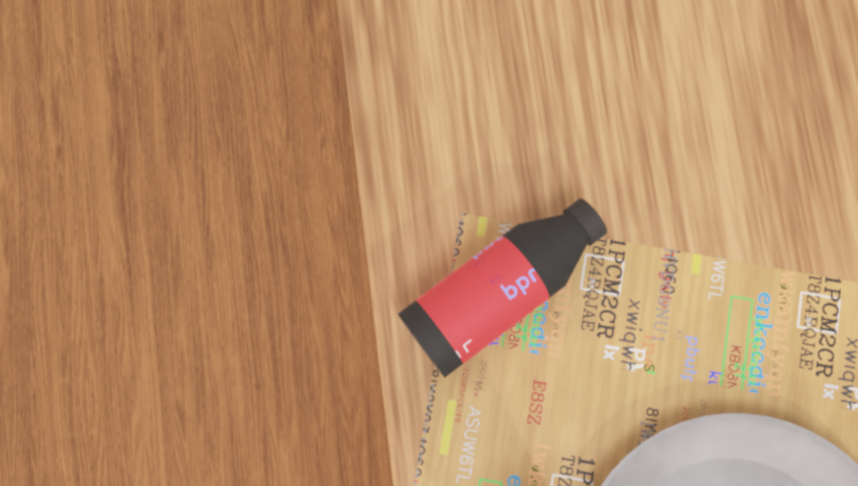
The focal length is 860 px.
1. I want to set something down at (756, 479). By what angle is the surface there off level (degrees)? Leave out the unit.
0
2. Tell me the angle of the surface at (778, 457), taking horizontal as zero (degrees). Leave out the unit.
24
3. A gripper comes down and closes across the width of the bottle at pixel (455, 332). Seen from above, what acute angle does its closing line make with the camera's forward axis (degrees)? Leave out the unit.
37
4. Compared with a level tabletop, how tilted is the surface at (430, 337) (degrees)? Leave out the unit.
1
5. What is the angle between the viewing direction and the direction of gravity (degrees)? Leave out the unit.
9
